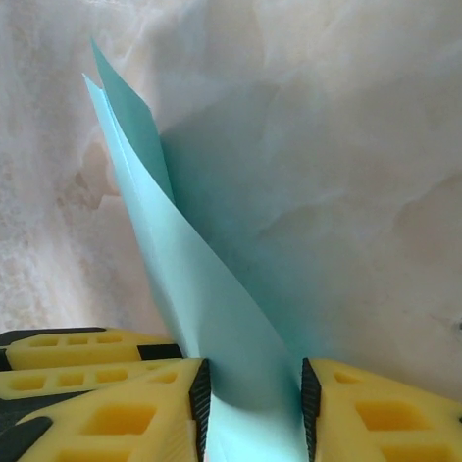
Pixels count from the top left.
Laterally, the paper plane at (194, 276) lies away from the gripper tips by 1.6 centimetres to the left.
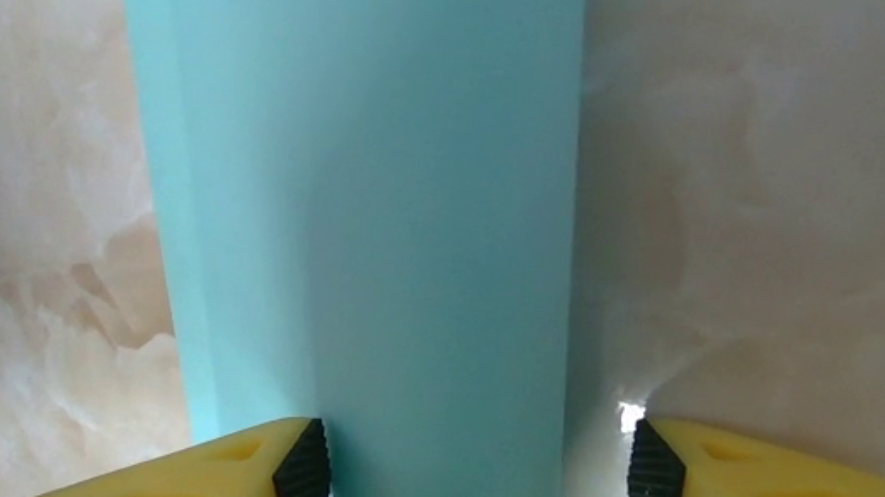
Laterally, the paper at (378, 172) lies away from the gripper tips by 1.6 centimetres to the left.
